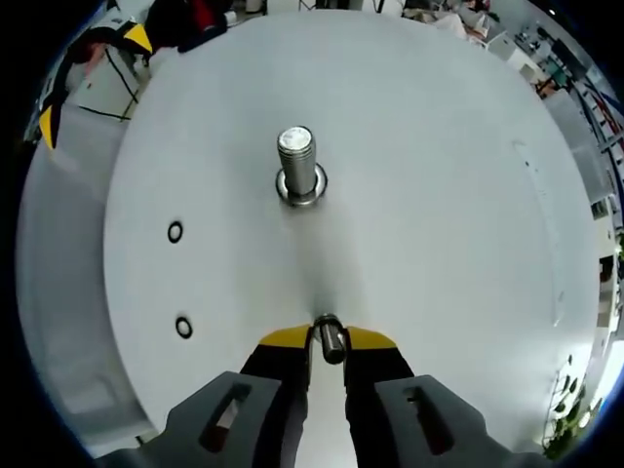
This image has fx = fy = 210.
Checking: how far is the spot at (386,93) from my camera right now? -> 181 millimeters
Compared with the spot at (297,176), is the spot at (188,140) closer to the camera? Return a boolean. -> false
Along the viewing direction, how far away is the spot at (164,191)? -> 153 millimeters
